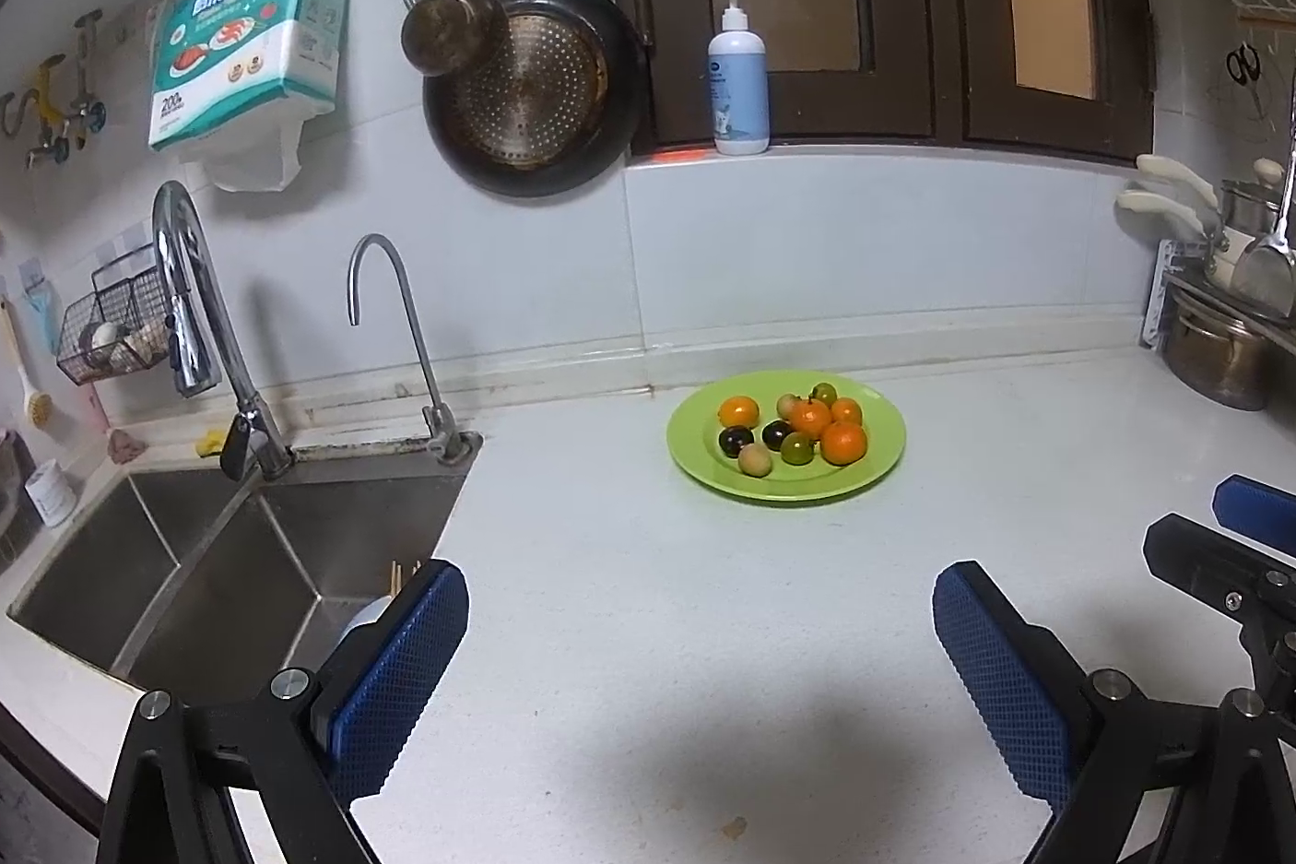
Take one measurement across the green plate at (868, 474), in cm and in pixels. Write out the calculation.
Real span ≈ 21.6 cm
Edge pixels: (666, 437), (906, 437)
Apparent span = 906 - 666 = 240 px
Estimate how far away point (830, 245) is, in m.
0.584
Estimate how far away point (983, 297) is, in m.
0.620
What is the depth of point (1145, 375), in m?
0.575
